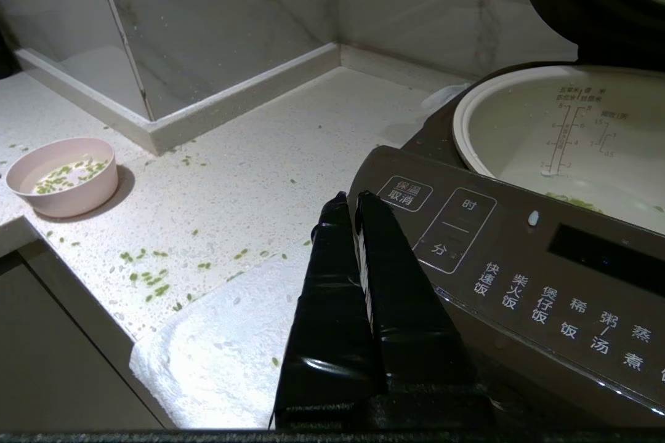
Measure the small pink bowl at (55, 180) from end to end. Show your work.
Actual size ≈ 12.2 cm
Edges: (15, 192), (115, 164)
Apparent size = √((115 − 15)² + (192 − 164)²) = 104 px
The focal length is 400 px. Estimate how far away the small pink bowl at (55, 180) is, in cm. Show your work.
Distance from the camera = focal length × actual size ÷ apparent size = 400 × 12.2 ÷ 104 = 46.9 cm
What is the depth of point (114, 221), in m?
0.472
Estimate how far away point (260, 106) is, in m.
0.670
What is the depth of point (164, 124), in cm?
55.7
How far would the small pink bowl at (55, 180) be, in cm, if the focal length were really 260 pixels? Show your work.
Distance from the camera = focal length × actual size ÷ apparent size = 260 × 12.2 ÷ 104 = 30.5 cm
